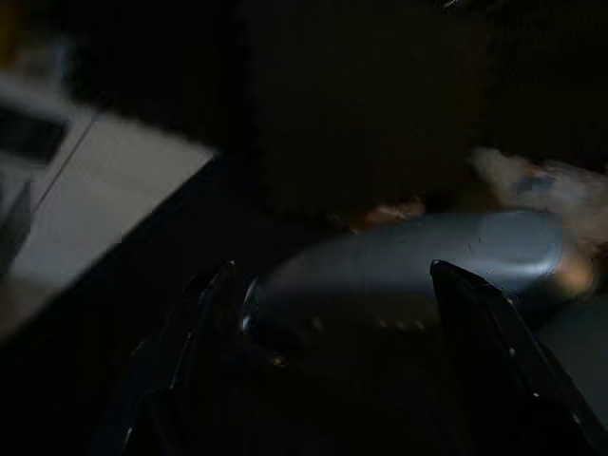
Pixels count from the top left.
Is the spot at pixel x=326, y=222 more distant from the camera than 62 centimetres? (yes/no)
Yes.
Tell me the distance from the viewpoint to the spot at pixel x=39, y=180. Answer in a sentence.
The depth is 83.1 centimetres.
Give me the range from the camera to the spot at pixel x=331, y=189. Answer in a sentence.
It's about 97.9 centimetres away.
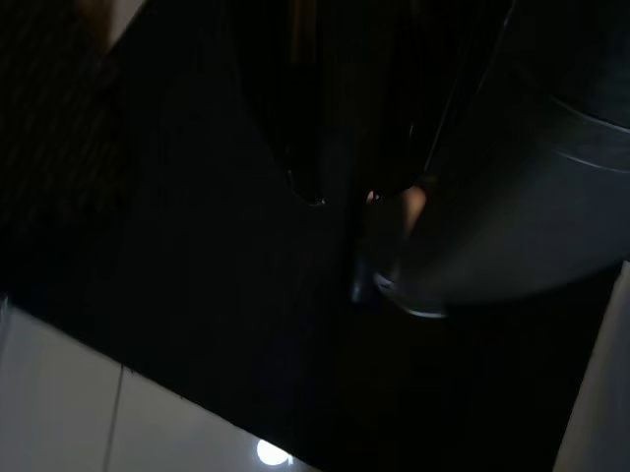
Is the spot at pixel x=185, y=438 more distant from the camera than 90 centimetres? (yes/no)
No.
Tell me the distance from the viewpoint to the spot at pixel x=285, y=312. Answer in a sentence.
The depth is 56.3 centimetres.
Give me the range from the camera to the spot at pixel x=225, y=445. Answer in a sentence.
It's about 53.5 centimetres away.
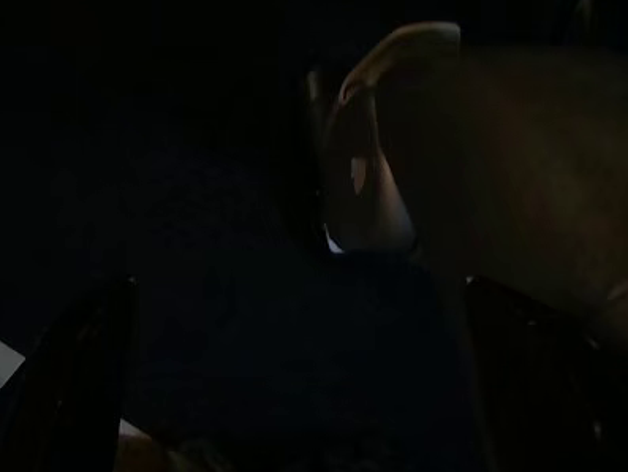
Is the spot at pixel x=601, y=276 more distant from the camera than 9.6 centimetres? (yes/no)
Yes.
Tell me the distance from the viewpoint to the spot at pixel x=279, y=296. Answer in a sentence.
The depth is 63.6 centimetres.
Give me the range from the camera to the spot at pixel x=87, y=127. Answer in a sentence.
It's about 55.3 centimetres away.
